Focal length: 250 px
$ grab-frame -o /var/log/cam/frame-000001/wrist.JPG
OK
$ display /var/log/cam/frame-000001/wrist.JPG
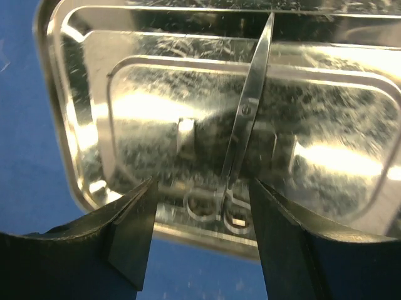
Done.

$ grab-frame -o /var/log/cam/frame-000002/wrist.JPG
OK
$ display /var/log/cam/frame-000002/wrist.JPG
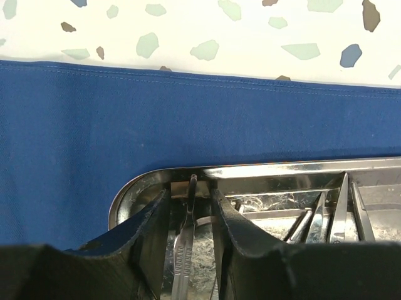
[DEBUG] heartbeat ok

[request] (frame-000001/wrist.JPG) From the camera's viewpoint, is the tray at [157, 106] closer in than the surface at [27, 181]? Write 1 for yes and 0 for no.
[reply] 1
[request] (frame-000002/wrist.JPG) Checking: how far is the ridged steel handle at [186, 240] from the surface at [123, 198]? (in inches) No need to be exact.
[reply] 2
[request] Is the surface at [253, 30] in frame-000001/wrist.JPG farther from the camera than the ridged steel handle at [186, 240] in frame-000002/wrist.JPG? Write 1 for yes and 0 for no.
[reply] 0
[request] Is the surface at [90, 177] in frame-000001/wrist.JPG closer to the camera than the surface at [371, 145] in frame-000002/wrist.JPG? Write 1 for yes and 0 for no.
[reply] 0
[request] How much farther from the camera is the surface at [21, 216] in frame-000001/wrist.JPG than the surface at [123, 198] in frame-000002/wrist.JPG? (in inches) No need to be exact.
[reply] 4
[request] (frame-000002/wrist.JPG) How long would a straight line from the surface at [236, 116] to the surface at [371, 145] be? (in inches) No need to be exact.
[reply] 4
